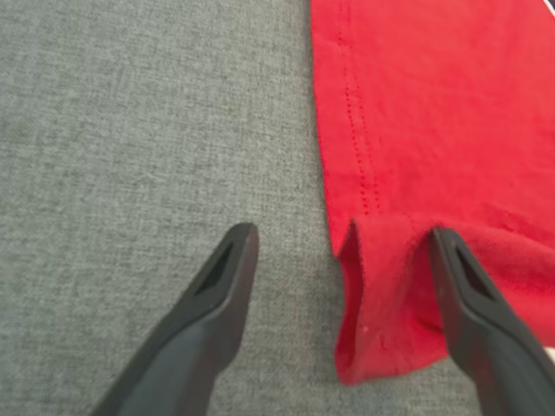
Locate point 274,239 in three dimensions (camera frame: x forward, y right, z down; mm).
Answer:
(116, -1, 8)

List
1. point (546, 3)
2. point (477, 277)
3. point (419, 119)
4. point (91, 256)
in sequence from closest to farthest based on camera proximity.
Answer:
point (477, 277)
point (91, 256)
point (419, 119)
point (546, 3)

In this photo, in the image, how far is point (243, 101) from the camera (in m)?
0.134

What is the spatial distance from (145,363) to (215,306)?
0.015 meters

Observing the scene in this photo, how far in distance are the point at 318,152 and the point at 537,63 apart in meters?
0.118

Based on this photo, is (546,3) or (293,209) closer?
(293,209)

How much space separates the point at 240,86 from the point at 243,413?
93 millimetres

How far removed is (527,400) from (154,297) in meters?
0.080

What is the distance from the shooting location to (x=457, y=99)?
0.509 ft

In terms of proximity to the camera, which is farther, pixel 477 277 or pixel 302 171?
pixel 302 171

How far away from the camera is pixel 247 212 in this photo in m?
0.118

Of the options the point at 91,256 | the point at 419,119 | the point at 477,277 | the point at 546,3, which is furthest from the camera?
the point at 546,3

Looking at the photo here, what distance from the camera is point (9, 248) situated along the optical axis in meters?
0.103

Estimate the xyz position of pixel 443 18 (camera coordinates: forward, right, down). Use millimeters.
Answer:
(176, 70, -81)

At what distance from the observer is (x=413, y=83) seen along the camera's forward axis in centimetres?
15.4

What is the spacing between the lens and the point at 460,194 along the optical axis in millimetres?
134

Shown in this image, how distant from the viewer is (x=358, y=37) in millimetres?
156

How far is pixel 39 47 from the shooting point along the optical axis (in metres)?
0.129

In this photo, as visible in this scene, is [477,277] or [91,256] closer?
[477,277]

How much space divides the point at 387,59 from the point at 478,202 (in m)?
0.063

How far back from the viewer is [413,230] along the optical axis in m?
0.106

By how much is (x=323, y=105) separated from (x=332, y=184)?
29mm

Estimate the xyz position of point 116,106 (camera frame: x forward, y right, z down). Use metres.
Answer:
(0.124, -0.044, -0.028)
